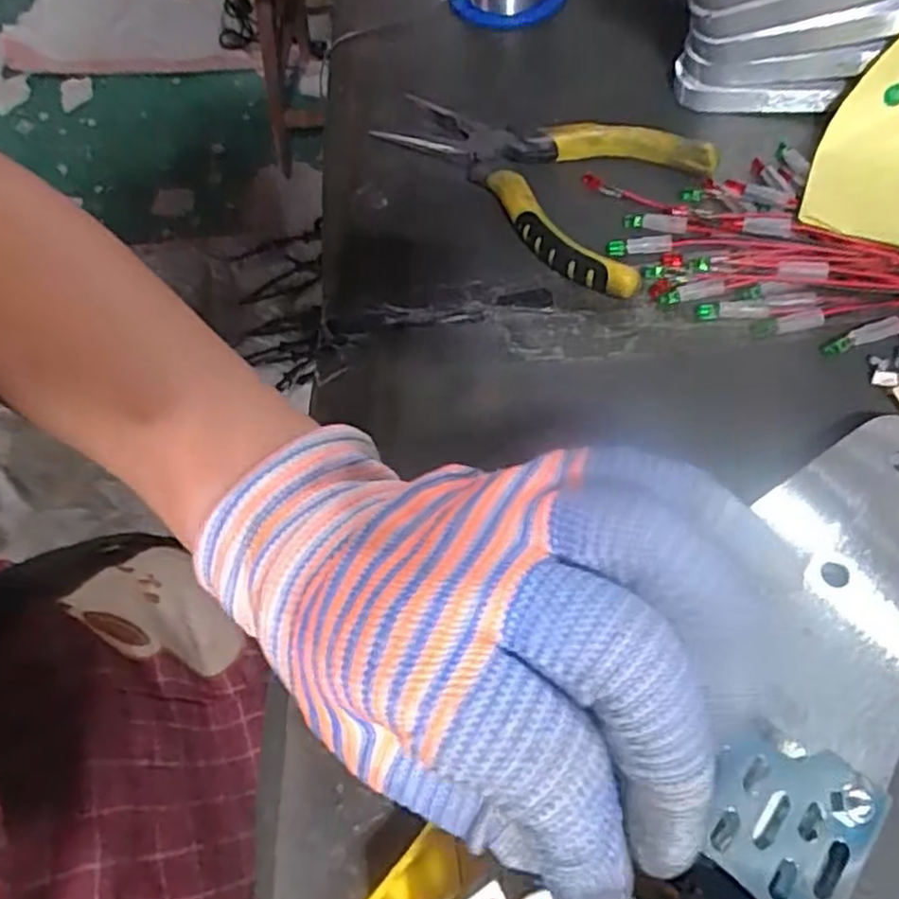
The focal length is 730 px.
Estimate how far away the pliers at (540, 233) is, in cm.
32.6
